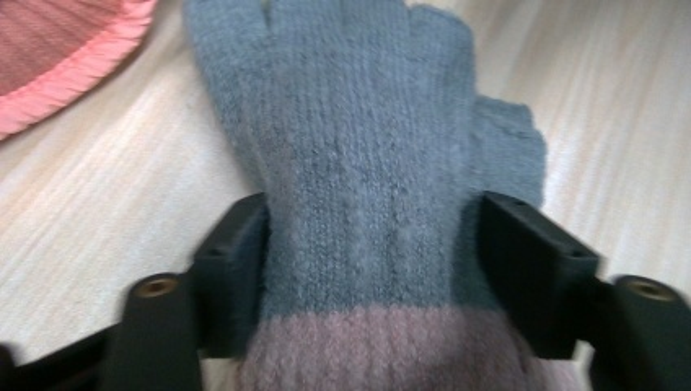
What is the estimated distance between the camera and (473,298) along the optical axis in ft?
0.282

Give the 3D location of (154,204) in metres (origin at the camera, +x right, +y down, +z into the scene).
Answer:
(-0.058, 0.003, 0.107)

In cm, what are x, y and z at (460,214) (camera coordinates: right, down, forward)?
(2.9, 0.5, 8.9)

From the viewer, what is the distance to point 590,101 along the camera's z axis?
0.452ft

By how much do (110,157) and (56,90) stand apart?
0.023 metres

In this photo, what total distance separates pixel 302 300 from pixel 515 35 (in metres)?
0.134

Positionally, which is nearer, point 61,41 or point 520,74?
point 61,41

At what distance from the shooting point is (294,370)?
7.0 cm

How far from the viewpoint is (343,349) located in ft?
0.234

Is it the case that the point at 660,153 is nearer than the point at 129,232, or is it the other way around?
the point at 129,232

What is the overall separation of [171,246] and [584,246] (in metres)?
0.104

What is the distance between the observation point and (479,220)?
0.092 m

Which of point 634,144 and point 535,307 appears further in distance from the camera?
point 634,144

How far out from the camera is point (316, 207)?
78 mm

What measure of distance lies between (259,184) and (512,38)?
117 mm

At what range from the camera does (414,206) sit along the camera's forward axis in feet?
0.264

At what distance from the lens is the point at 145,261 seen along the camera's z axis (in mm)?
102

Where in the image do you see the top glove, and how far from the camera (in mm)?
(367, 163), 80 mm
